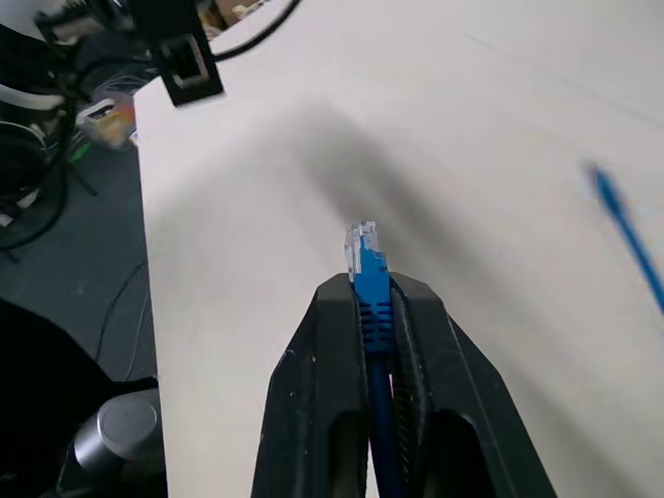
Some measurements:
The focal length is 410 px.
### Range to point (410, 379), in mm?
roughly 65 mm

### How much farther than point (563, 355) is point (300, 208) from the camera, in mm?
roughly 140 mm

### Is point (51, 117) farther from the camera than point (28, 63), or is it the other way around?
point (51, 117)

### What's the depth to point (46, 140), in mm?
roughly 309 mm

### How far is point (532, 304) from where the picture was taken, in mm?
roughly 224 mm

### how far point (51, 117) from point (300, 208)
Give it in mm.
roughly 197 mm

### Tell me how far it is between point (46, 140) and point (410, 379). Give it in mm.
roughly 349 mm

